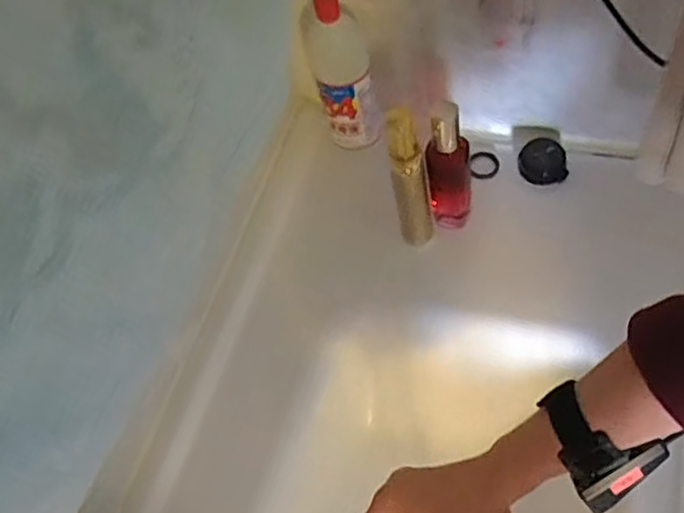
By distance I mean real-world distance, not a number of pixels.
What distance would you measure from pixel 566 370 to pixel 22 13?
22.14 inches

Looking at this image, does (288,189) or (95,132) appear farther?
(288,189)

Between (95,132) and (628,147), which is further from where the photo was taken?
(628,147)

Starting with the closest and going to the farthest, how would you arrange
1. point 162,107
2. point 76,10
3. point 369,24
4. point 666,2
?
1. point 76,10
2. point 162,107
3. point 666,2
4. point 369,24

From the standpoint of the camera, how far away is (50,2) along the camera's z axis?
12.51 inches

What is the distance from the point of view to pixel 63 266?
33.9 cm

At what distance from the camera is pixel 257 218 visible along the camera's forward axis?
2.834 feet

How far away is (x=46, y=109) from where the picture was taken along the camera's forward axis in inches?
12.70

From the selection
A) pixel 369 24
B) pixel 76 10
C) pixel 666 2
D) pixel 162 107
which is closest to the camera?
pixel 76 10

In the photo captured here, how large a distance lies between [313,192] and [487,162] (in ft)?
0.68

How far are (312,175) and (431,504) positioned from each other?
0.48 m

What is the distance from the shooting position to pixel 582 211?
813 mm

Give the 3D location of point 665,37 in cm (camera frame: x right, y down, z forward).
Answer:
(33.3, -22.6, 70.5)

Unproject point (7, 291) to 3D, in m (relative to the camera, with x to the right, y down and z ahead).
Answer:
(-0.132, 0.017, 0.318)

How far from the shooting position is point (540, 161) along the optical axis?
2.645 feet

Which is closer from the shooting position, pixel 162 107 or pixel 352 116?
pixel 162 107

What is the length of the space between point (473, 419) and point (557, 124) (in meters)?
0.36

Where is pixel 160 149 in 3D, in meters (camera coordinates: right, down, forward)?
(-0.084, -0.049, 0.374)

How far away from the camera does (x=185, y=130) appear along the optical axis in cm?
38.4

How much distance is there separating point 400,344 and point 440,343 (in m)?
0.05

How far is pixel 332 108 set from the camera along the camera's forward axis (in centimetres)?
81.3

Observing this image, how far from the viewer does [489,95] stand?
0.82 meters
